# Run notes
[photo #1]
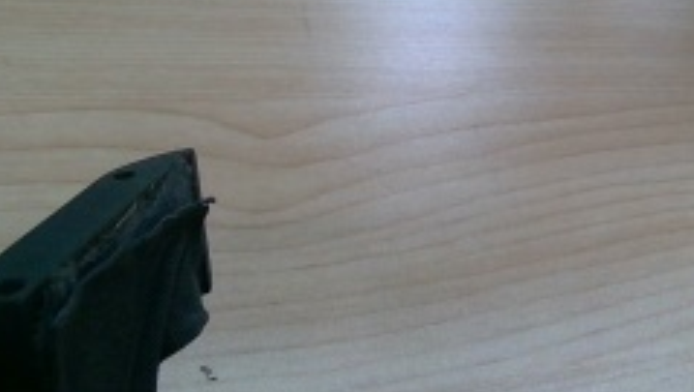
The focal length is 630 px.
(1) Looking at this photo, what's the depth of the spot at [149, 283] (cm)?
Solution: Approx. 7.9 centimeters
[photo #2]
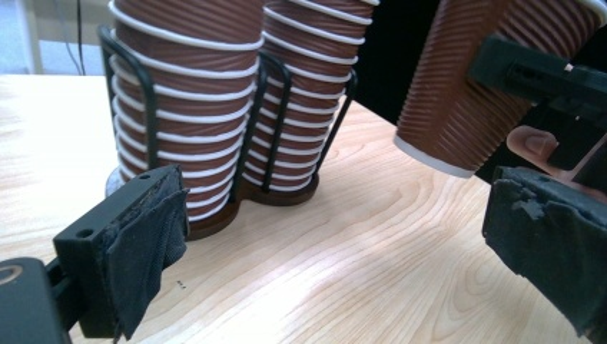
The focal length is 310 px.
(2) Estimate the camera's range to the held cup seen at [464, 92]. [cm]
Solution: Approx. 17.8 centimeters
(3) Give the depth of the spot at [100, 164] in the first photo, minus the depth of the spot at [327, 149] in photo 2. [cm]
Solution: -15.7 centimeters
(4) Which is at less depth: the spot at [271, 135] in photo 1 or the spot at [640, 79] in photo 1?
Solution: The spot at [271, 135] in photo 1
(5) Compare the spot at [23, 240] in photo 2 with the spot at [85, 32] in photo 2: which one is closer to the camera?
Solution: The spot at [23, 240] in photo 2
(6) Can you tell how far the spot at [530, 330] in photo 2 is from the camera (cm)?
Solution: Approx. 25.9 centimeters
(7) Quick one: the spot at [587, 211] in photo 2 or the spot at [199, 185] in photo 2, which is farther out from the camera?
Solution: The spot at [199, 185] in photo 2
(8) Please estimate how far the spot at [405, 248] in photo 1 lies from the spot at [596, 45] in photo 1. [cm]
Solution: Approx. 11.5 centimeters
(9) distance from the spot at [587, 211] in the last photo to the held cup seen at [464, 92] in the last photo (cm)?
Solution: Approx. 13.1 centimeters
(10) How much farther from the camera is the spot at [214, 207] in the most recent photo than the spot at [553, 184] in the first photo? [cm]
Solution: 7.7 centimeters
